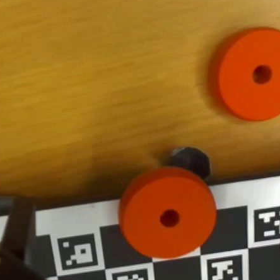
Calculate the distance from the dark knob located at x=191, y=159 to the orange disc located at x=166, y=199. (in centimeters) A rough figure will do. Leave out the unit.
3
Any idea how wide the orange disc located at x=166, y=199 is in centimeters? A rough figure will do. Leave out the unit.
4
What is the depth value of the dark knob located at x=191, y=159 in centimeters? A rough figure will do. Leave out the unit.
19
